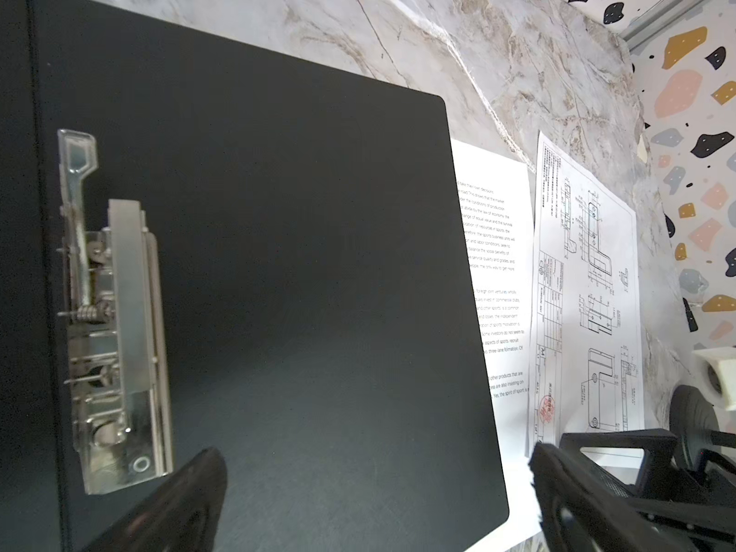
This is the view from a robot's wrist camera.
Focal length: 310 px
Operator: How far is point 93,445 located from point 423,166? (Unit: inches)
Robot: about 9.0 in
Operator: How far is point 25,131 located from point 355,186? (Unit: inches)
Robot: about 5.8 in
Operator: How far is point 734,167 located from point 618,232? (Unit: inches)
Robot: about 9.9 in
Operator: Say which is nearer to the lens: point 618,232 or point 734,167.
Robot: point 618,232
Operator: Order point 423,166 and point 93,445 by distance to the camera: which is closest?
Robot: point 93,445
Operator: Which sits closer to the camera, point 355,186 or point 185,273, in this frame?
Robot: point 185,273
